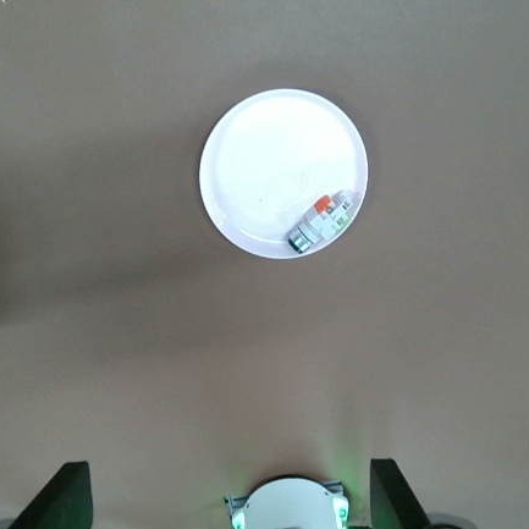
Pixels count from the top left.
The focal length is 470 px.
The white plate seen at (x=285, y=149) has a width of 0.183 m.
